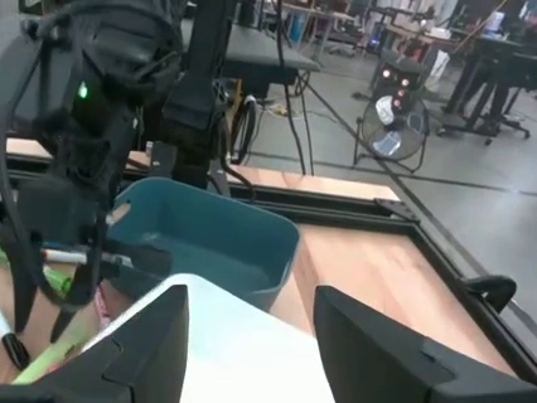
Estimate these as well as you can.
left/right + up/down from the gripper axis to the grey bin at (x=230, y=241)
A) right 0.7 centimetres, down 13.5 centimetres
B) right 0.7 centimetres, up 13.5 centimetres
A
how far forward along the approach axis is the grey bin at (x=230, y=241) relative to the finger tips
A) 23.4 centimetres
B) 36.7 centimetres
B
